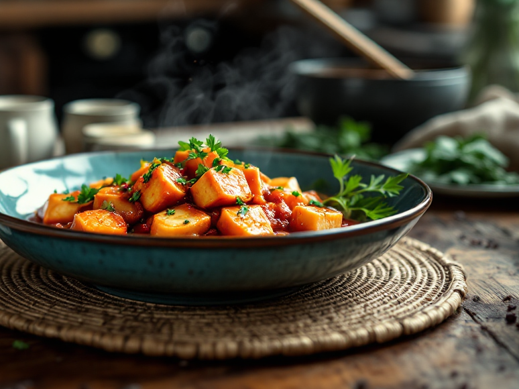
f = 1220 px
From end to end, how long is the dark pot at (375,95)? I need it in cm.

Maybe 17.9cm.

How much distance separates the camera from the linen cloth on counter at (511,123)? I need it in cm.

I'd estimate 121.0cm.

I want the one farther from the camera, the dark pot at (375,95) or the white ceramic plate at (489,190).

Looks like the dark pot.

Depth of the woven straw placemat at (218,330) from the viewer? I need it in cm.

It's about 84.9cm away.

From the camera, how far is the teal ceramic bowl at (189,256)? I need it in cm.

I'd estimate 82.5cm.

